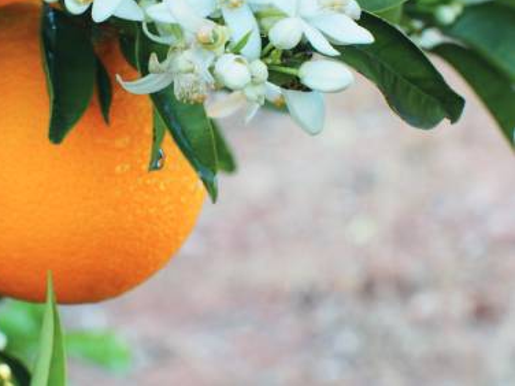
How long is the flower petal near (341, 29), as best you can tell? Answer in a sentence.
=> The estimate for the length of the flower petal near (341, 29) is 1.6 cm.
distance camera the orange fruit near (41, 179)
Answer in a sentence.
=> The image puts the orange fruit near (41, 179) at a depth of 54.6 cm.
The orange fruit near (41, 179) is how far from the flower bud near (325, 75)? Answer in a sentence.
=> Between the flower bud near (325, 75) and the orange fruit near (41, 179), the distance is 10.7 cm.
